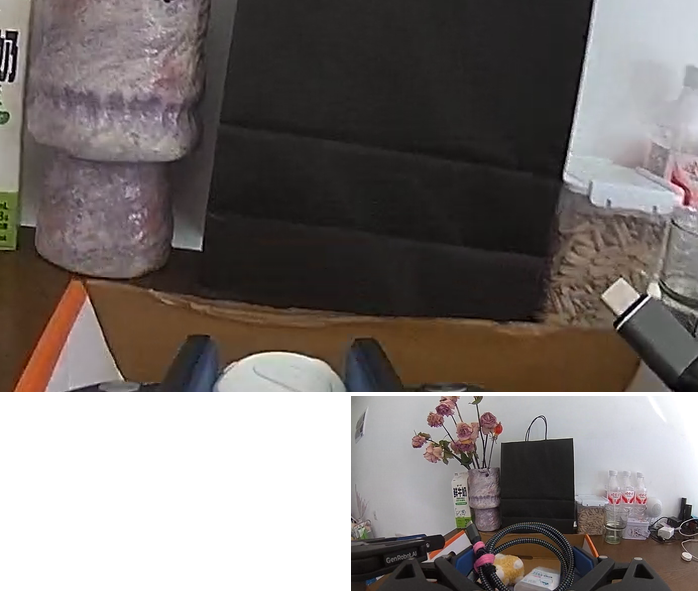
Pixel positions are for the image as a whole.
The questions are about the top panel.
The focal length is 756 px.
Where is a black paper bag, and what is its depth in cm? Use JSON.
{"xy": [391, 100], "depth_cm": 53.4}
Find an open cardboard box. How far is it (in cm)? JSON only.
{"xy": [504, 352], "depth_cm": 39.8}
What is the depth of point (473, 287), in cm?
55.7
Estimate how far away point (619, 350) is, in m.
0.406
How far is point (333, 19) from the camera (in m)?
0.525
